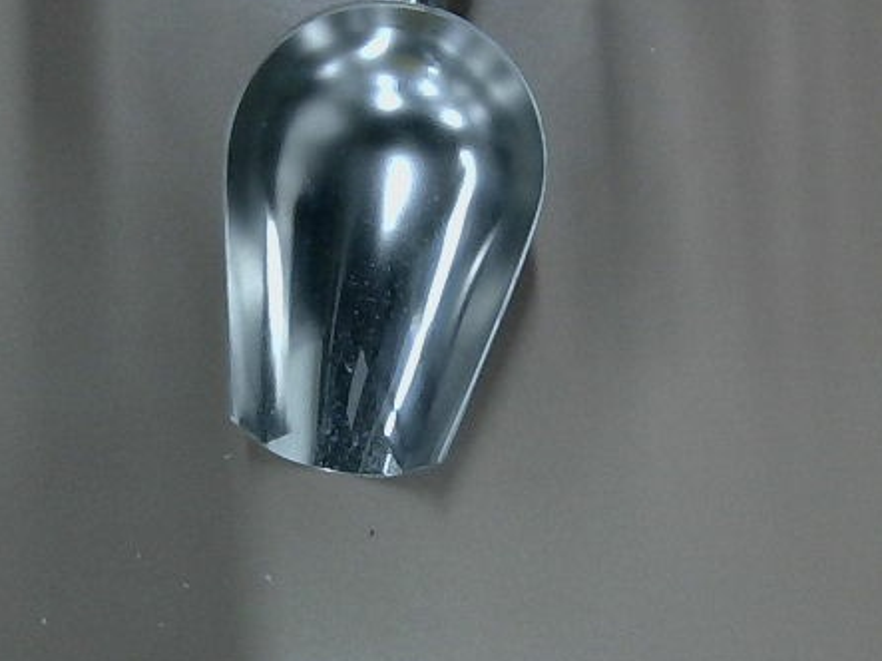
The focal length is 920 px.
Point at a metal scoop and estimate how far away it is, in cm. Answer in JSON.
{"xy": [385, 138], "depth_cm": 28.4}
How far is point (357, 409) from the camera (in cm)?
29.4
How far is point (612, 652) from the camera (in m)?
0.315
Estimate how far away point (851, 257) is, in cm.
32.4
